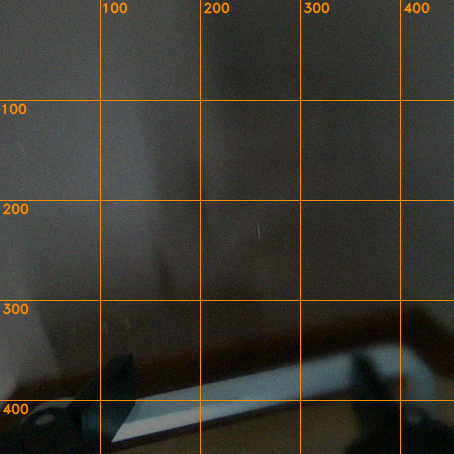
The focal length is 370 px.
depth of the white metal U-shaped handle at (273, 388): 152 millimetres
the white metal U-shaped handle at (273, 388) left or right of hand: Right
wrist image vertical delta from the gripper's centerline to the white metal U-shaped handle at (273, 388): Down 2 millimetres
